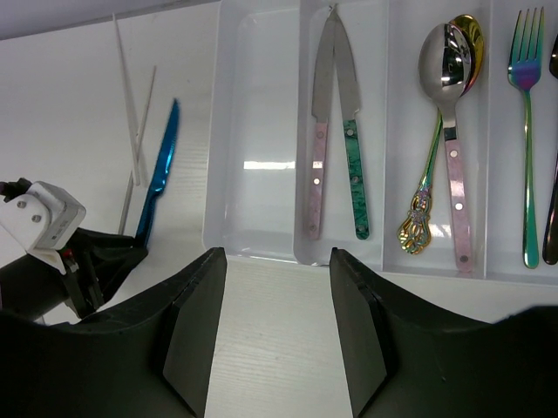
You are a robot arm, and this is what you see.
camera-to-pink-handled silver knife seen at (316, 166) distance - 34.8 centimetres.
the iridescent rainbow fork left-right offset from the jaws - 21.2 centimetres right.
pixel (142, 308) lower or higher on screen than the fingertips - Lower.
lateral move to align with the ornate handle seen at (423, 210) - 13.4 centimetres right.
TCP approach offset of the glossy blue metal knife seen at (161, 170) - 22.5 centimetres.
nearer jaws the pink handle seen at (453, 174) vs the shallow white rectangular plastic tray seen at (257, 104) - The pink handle.
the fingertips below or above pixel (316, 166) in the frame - Below.
